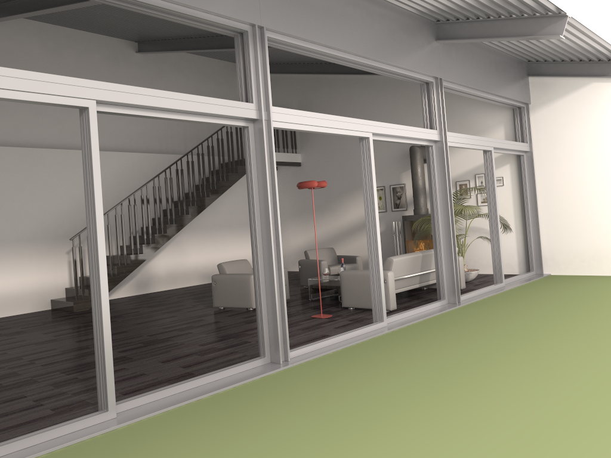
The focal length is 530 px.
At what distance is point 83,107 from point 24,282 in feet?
23.4

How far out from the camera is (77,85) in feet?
11.8

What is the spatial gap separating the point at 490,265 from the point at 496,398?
7007mm

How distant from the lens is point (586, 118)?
29.1 ft

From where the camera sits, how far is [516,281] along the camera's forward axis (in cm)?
870

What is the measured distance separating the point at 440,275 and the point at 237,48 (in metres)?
4.11

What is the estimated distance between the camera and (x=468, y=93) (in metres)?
8.12

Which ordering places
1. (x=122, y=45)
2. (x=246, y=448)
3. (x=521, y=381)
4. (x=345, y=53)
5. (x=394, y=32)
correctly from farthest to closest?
(x=122, y=45), (x=394, y=32), (x=345, y=53), (x=521, y=381), (x=246, y=448)

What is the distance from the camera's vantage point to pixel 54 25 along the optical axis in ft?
36.8

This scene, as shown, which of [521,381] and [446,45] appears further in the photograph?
[446,45]

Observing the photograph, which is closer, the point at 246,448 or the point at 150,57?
the point at 246,448

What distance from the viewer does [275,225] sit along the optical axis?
482 cm

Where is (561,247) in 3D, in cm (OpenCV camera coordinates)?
(447, 68, 924)

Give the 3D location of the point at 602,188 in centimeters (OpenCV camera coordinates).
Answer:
(492, -33, 876)

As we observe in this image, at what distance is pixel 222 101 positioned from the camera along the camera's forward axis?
449cm

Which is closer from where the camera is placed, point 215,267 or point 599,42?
point 599,42

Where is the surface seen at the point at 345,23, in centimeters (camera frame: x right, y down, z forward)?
(43, -200, 571)

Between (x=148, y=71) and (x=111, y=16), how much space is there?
3339 mm

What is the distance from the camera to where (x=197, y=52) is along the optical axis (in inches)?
525

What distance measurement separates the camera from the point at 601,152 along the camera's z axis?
8752 millimetres

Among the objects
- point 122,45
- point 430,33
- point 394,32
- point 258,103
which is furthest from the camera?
point 122,45

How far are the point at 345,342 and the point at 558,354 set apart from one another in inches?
76.3

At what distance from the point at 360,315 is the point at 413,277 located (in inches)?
42.7
